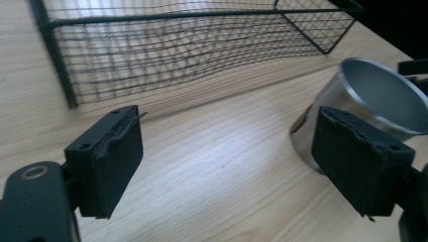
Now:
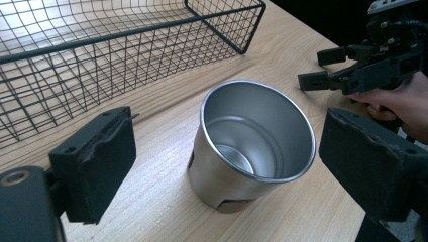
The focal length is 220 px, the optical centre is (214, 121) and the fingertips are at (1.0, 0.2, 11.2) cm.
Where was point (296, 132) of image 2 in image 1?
[406, 108]
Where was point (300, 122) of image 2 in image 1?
[413, 99]
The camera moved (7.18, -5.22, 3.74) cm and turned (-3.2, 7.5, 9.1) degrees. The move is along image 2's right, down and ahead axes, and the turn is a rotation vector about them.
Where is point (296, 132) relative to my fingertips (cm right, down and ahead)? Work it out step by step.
Same point in image 1: (406, 108)
Lens distortion: small
With the camera's turn undone = (406, 108) rotated by (3.2, -7.5, -9.1) degrees = (357, 72)
Shift in x = 357 - 296 = 61 px
Pixels from centre = 357 - 214 = 143 px
Depth = (focal length × move right - pixels from centre × move ahead) / shift = (220 × 7.18 - 143 × 3.74) / 61 = (1579.6 - 534.82) / 61 = 1044.78 / 61 = 17.1 cm
Right of the camera = (x - centre x) × depth / focal length = (296 - 214) × 17.1 / 220 = 6.4 cm
Down from the camera = (y - centre y) × depth / focal length = (132 - 121) × 17.1 / 220 = 0.9 cm
Offset = (right, down, depth) - fingertips = (6.4, 0.9, 17.1) - (1.0, 0.2, 11.2) = (5.4, 0.7, 5.9) cm
Between the fingers? no
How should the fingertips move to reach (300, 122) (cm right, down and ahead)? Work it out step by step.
Same point in image 1: (413, 99)
Lens distortion: small
With the camera's turn undone = (413, 99) rotated by (3.2, -7.5, -9.1) degrees = (362, 63)
Shift in x = 362 - 300 = 62 px
Pixels from centre = 362 - 214 = 148 px
Depth = (focal length × move right - pixels from centre × move ahead) / shift = (220 × 7.18 - 148 × 3.74) / 62 = (1579.6 - 553.52) / 62 = 1026.08 / 62 = 16.5 cm
Right of the camera = (x - centre x) × depth / focal length = (300 - 214) × 16.5 / 220 = 6.5 cm
Down from the camera = (y - centre y) × depth / focal length = (122 - 121) × 16.5 / 220 = 0.1 cm
Offset = (right, down, depth) - fingertips = (6.5, 0.1, 16.5) - (1.0, 0.2, 11.2) = (5.5, -0.1, 5.3) cm
Between the fingers? no
